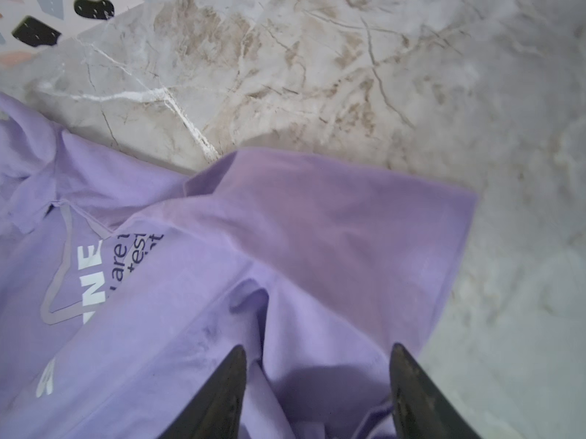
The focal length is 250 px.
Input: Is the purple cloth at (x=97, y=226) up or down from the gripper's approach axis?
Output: Down
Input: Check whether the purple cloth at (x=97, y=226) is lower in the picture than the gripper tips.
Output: No
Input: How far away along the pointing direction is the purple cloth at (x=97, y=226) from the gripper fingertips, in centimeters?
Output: 16.6 cm
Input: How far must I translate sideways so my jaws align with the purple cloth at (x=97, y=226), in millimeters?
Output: Left by 227 mm
